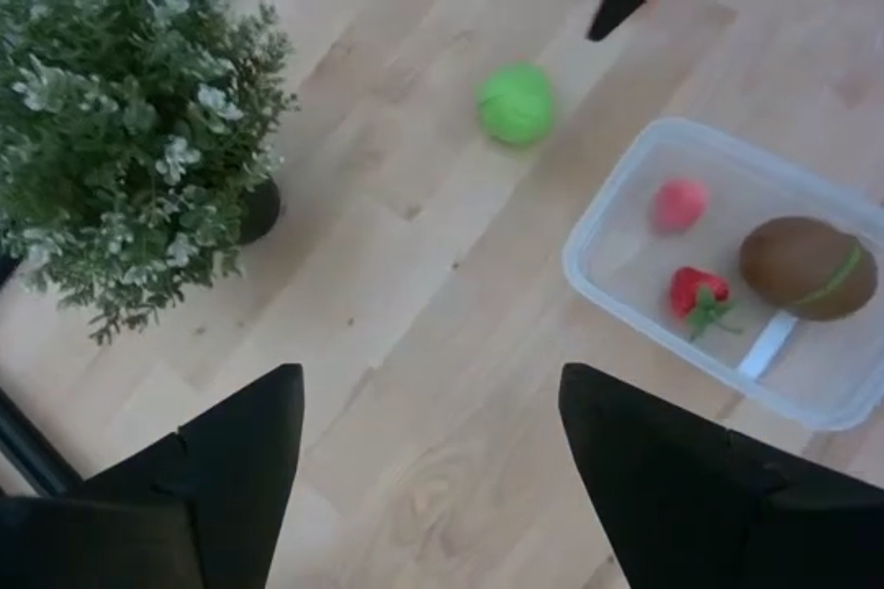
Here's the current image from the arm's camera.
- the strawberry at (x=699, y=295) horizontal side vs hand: right
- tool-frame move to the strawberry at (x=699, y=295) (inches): 6.8 to the right; 1.9 down; 7.8 forward
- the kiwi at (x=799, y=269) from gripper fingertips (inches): 11.2
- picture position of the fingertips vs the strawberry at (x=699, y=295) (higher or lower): lower
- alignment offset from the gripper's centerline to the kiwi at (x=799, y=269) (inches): 8.5 to the right; 1.1 down
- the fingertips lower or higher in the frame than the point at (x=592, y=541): higher
